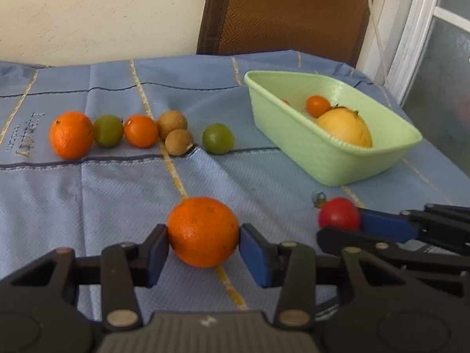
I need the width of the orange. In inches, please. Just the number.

1.4

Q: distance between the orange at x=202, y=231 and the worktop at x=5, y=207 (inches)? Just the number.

5.6

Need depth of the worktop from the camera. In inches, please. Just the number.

6.6

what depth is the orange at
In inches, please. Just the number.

5.4

